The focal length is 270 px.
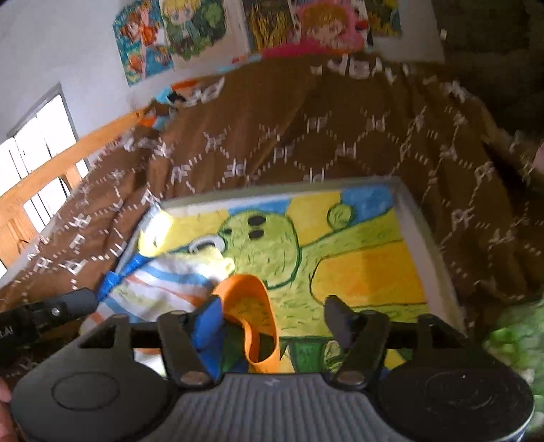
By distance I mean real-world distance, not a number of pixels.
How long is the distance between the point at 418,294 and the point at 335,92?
0.36 meters

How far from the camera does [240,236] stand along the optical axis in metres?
0.34

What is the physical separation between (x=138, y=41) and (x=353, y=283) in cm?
116.2

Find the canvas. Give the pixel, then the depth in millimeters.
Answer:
(360, 252), 289 millimeters

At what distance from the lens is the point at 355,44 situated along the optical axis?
71.6cm

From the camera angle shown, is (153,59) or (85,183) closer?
(85,183)

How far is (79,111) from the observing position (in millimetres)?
1036

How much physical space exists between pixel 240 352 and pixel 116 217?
30.4cm

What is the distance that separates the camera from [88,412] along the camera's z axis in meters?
0.03

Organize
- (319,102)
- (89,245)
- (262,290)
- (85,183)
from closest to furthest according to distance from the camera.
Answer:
(262,290), (89,245), (319,102), (85,183)

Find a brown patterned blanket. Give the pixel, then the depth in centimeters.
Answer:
(342,129), 39.6 centimeters

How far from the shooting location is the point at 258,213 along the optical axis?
36.2cm

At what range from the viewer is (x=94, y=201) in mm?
410

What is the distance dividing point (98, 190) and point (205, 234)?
0.28 meters

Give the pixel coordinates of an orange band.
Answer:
(250, 309)

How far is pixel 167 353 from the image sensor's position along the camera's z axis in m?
0.06

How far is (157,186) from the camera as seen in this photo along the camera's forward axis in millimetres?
411

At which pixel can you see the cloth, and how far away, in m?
(161,288), 0.258 m

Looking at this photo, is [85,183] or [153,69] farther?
[153,69]

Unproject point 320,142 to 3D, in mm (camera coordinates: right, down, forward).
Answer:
(75, -121, 397)

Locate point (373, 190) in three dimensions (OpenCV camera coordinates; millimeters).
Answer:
(135, -42, 338)
